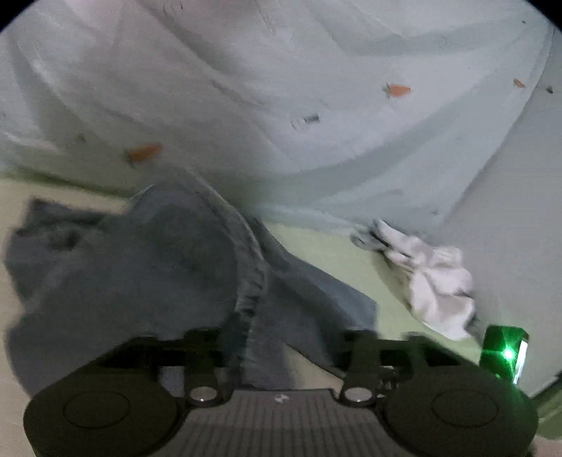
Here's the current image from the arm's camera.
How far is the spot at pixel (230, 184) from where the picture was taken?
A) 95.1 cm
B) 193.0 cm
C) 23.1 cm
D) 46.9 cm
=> D
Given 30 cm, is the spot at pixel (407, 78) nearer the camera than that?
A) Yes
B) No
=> B
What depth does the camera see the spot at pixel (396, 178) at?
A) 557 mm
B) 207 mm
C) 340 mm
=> A
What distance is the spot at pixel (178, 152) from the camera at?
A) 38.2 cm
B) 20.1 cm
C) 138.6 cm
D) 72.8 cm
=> A
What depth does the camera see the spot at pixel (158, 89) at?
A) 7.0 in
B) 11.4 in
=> B
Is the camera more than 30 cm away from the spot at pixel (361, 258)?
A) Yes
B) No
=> A
